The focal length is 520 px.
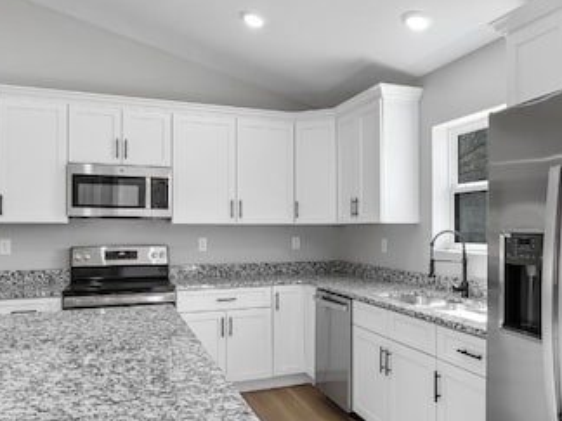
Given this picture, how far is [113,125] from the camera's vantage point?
149 inches

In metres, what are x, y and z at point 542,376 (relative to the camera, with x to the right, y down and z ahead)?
(0.79, 0.50, 1.53)

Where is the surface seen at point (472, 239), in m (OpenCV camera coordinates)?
(1.18, 0.18, 3.15)

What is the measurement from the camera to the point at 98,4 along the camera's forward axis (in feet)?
12.3

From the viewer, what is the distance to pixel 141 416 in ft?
3.55

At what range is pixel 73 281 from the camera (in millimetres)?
3929

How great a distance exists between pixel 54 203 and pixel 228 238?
135 cm

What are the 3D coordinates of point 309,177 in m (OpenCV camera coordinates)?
(0.24, -0.26, 4.18)

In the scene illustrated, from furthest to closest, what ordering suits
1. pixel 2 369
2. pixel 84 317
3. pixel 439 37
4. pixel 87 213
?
pixel 87 213 > pixel 439 37 > pixel 84 317 > pixel 2 369

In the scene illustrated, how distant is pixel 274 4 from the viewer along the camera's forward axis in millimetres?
3045

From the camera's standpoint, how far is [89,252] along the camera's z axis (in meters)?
3.96

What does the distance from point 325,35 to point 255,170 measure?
4.10 feet

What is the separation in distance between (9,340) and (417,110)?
283 cm

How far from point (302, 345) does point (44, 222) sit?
2.03 m

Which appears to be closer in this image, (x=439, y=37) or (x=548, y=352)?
(x=548, y=352)

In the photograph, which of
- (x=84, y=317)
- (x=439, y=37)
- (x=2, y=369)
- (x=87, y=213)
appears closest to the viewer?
(x=2, y=369)

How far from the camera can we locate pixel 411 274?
11.7ft

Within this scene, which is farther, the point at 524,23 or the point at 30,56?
the point at 30,56

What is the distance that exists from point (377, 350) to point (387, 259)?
1096 millimetres

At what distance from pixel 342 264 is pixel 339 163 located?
3.27 ft

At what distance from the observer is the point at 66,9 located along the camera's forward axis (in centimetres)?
399

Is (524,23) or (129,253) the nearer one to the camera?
(524,23)

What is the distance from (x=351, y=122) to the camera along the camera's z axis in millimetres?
3875
